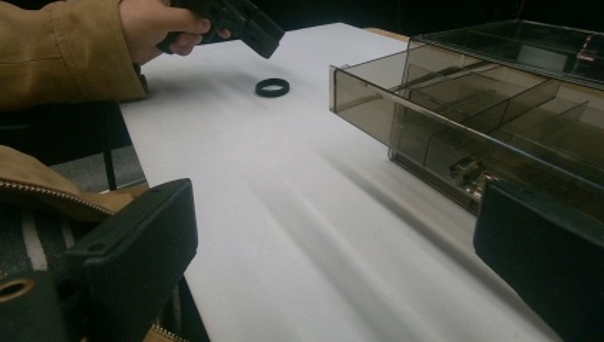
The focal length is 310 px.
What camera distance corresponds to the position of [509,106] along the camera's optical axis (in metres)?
0.18

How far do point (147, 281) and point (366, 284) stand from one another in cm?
14.1

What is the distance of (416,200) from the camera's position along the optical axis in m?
0.24

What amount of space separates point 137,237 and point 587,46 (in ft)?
1.06

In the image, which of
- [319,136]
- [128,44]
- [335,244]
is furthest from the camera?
[128,44]

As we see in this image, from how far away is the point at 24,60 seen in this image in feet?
1.05

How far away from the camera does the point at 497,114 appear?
18.0 cm

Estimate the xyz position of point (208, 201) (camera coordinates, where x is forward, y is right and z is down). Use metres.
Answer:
(0.238, -0.071, 0.024)

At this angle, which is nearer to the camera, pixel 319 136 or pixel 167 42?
pixel 319 136

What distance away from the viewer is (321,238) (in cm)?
20.8

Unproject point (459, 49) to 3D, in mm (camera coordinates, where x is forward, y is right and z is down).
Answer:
(206, 105, -81)

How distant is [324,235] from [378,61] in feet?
0.40

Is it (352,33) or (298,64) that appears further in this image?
(352,33)

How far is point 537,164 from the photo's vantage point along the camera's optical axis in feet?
0.34

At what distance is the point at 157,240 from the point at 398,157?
0.769 feet

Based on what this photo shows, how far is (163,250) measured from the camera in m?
0.07

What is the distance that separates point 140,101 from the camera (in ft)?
1.27
